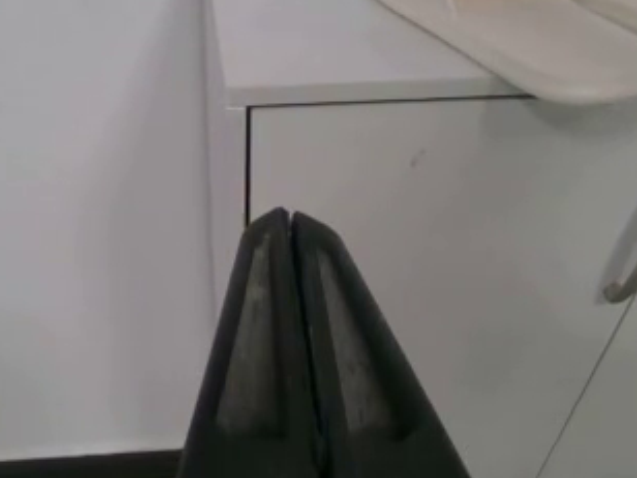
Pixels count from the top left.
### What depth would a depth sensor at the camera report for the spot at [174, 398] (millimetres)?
793

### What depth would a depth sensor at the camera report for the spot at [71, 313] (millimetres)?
672

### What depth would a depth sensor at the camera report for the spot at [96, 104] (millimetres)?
535

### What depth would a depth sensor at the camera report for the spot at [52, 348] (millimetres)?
703

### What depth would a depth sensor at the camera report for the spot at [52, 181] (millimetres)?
571

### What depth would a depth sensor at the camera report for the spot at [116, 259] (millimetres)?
639

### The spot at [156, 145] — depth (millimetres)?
568

